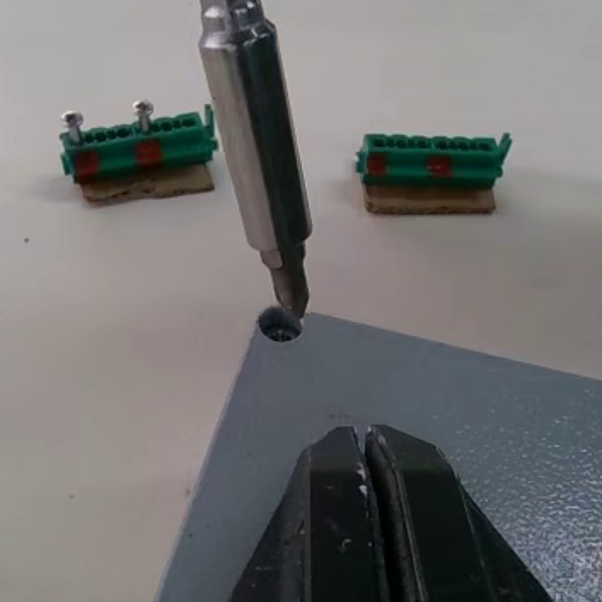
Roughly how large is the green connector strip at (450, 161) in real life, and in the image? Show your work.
Real size ≈ 4.4 cm
Edge pixels: (357, 162), (503, 161)
Apparent size = sqrt((503 - 357)^2 + (162 - 161)^2) = 146 px
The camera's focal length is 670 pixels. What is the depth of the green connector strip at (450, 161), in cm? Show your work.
Distance from the camera = focal length * real size / apparent size = 670 * 4.4 / 146 = 20.2 cm
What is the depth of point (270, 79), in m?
0.070
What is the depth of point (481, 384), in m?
0.114
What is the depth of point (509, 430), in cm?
10.9
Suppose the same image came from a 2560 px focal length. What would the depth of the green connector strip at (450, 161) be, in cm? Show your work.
Distance from the camera = focal length * real size / apparent size = 2560 * 4.4 / 146 = 77.2 cm
